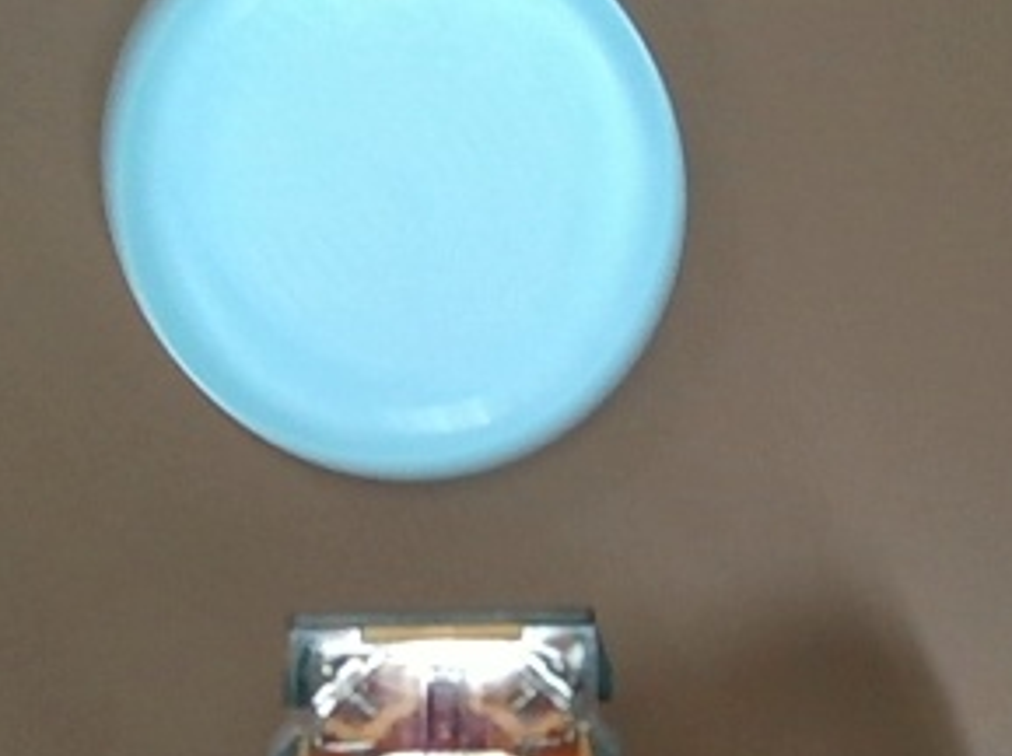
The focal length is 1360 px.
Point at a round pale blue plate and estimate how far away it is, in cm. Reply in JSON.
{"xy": [393, 180], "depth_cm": 45.4}
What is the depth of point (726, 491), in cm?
50.1
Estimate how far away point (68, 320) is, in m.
0.460
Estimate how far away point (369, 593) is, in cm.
49.7
